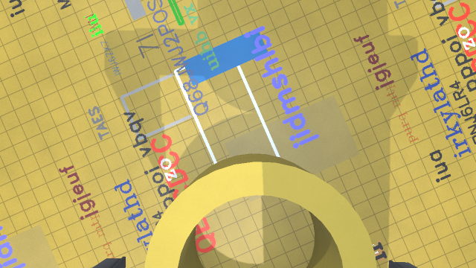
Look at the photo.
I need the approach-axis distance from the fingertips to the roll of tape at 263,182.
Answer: 0.017 meters
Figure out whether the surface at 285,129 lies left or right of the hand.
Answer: right
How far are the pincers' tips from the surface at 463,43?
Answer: 0.184 meters
